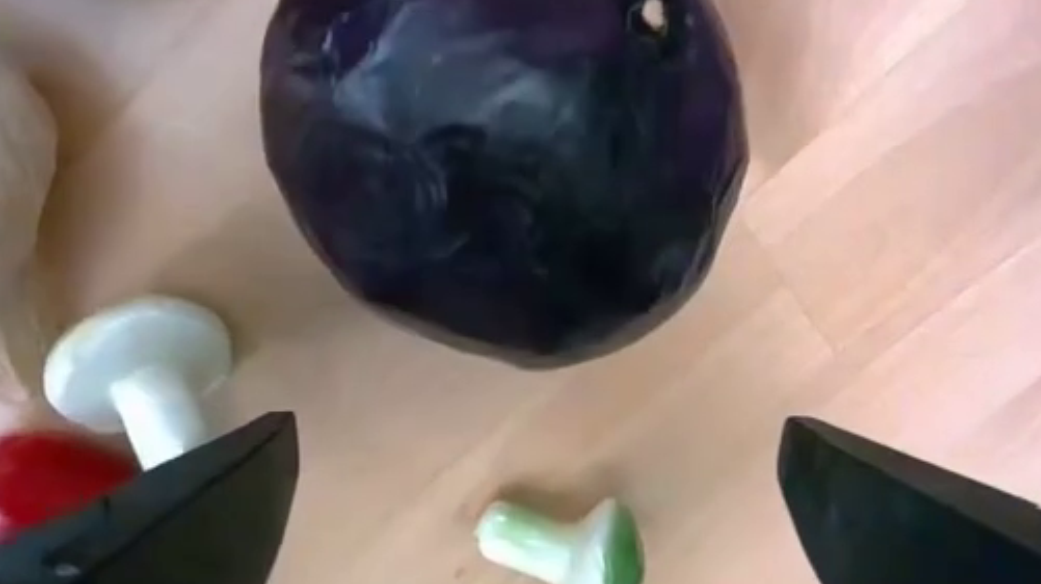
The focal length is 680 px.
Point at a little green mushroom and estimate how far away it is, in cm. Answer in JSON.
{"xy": [574, 558], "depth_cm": 15.2}
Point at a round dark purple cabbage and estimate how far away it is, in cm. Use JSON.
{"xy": [501, 138], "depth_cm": 7.5}
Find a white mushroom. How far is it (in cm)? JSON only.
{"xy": [142, 368], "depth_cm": 12.2}
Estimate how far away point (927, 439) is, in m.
0.17
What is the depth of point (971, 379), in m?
0.17
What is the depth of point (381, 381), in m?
0.14
